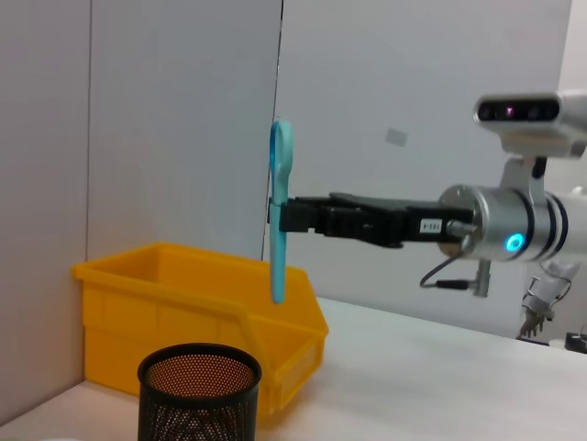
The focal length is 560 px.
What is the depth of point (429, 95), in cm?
79.3
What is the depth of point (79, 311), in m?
0.543
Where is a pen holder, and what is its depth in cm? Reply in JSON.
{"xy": [198, 386], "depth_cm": 41.6}
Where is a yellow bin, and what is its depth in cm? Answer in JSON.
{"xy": [153, 298], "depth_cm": 49.8}
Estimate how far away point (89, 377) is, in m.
0.556
